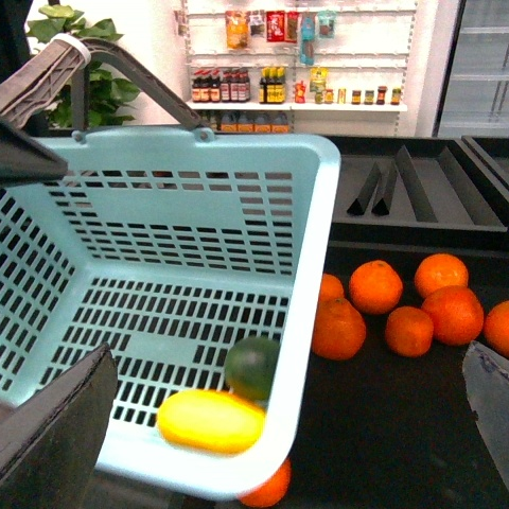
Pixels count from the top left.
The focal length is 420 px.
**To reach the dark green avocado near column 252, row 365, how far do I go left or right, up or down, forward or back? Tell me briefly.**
The move is 0.1 in left, 8.9 in down and 9.0 in forward.

